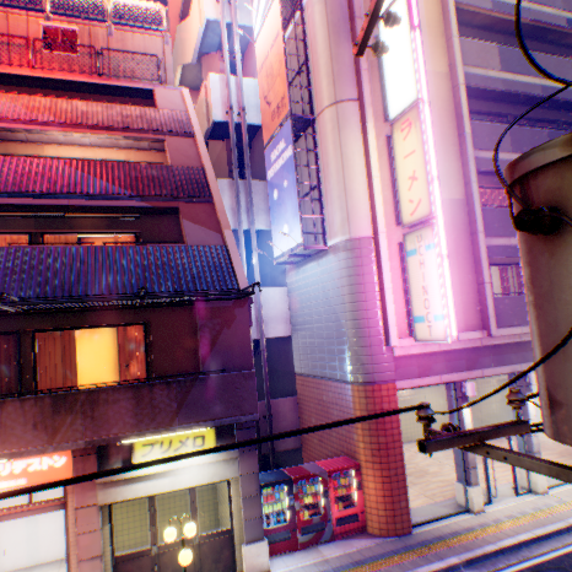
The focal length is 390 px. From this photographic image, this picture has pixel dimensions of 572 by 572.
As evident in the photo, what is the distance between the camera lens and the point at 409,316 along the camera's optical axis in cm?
1278

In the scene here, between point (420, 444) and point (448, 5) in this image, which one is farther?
point (448, 5)

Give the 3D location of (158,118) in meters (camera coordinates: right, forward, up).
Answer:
(-4.77, 14.57, 6.20)

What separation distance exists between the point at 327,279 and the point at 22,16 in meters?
16.1

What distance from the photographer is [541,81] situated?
653 inches

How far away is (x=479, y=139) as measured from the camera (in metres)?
14.9

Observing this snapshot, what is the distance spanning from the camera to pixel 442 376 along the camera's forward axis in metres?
13.1

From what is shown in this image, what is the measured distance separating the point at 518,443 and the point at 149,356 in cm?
1334

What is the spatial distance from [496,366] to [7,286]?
1477cm

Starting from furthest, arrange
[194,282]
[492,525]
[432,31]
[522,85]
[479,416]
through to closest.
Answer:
[479,416] > [522,85] > [432,31] > [492,525] > [194,282]

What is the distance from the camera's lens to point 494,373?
547 inches

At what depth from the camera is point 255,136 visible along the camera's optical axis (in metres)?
19.7

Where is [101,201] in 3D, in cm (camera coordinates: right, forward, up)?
(-527, 1087, 237)

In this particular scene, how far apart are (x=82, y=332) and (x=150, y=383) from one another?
2.86 metres

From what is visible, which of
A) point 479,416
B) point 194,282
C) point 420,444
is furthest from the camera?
point 479,416

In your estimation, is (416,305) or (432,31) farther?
(432,31)

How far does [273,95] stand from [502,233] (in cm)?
970

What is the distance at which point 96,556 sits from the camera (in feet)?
28.1

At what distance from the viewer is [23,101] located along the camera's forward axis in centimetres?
1302

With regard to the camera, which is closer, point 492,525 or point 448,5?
point 492,525

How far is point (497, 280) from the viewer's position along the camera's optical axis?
1839 cm

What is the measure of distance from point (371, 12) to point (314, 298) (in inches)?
435

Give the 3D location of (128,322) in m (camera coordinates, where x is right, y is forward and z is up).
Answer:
(-4.16, 9.95, -0.96)
